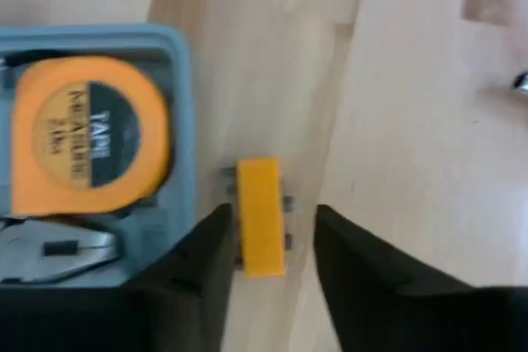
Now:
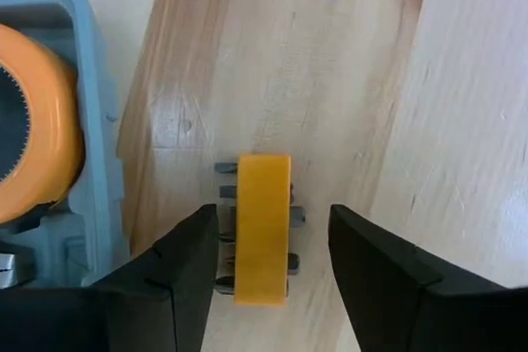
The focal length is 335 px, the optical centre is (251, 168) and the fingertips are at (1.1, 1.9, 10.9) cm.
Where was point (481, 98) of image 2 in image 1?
[404, 103]
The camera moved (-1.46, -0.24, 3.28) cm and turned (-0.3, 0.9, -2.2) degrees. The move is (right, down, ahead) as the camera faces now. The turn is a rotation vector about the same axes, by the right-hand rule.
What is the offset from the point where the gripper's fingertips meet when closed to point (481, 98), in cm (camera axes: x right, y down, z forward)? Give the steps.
In image 1: (404, 103)
Lens distortion: small
Corrected for the turn = (404, 103) rotated by (0.3, -0.9, 2.2) degrees = (400, 107)
Disparity in x = 400 - 481 = -81 px
Pixels from centre = 400 - 251 = 149 px
Depth = (focal length * move right - pixels from centre * move ahead) / disparity = (335 * (-1.46) - 149 * 3.28) / (-81) = (-489.1 - 488.72) / (-81) = -977.82 / (-81) = 12.1 cm
Right of the camera = (x - centre x) * depth / focal length = (481 - 251) * 12.1 / 335 = 8.3 cm
Down from the camera = (y - centre y) * depth / focal length = (98 - 168) * 12.1 / 335 = -2.5 cm
Offset = (right, down, depth) - fingertips = (8.3, -2.5, 12.1) - (1.1, 1.9, 10.9) = (7.2, -4.4, 1.2) cm
Would the fingertips close on that exact spot? no
